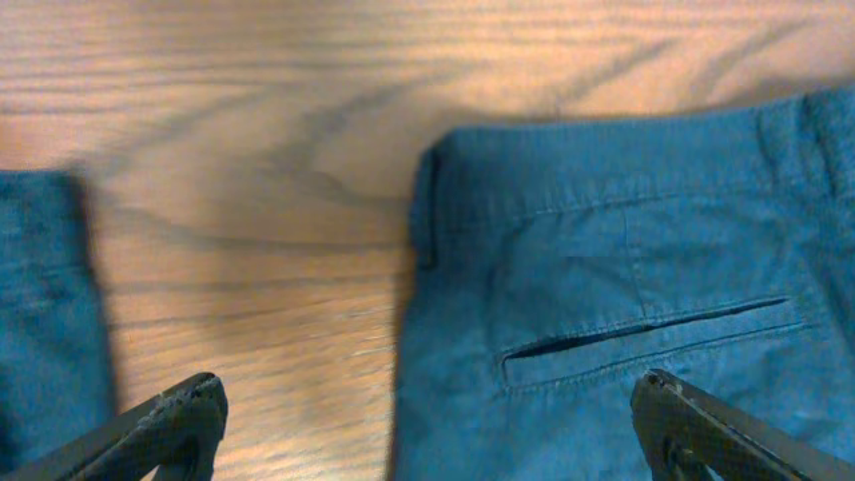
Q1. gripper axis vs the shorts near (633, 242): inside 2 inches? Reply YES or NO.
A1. NO

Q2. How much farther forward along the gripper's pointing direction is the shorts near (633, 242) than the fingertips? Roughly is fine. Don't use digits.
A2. Four inches

